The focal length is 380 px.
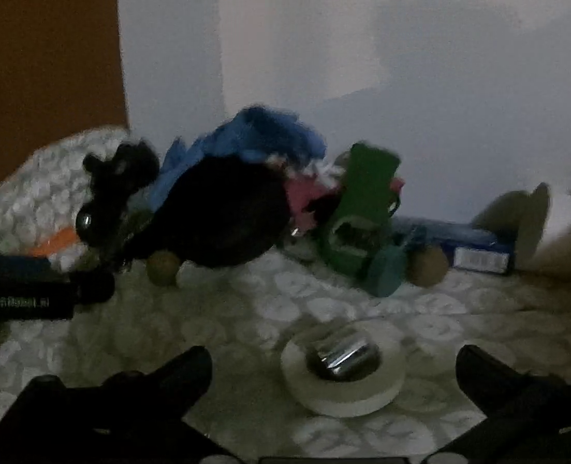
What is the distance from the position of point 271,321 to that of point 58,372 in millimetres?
112

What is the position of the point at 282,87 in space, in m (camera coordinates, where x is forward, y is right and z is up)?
(0.266, -0.004, 0.103)

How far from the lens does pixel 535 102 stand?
7.47 inches

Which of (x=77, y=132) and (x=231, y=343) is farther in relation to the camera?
(x=77, y=132)

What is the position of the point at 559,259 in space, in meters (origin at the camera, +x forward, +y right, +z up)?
(0.174, 0.148, -0.012)

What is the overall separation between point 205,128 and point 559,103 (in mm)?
261

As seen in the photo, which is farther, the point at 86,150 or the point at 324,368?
the point at 86,150

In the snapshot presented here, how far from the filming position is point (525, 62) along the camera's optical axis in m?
0.183

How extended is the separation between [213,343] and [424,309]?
0.103 metres

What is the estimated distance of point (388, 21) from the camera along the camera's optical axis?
21.3 cm

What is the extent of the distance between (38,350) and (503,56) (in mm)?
309

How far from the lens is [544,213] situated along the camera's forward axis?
0.179 m

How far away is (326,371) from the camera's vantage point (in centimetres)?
13.6

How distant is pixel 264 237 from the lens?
0.205 m

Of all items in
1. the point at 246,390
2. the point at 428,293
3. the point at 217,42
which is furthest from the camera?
the point at 217,42

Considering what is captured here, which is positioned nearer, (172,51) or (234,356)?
(234,356)

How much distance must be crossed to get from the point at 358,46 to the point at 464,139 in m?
0.090

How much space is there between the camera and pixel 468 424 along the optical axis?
0.120 m

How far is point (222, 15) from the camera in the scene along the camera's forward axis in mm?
261

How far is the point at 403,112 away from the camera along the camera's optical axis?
0.234 metres

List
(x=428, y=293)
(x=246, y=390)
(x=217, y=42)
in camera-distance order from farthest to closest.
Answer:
(x=217, y=42)
(x=428, y=293)
(x=246, y=390)

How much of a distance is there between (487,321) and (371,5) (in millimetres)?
198

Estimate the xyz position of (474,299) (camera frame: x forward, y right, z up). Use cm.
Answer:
(18.1, 9.7, -3.4)
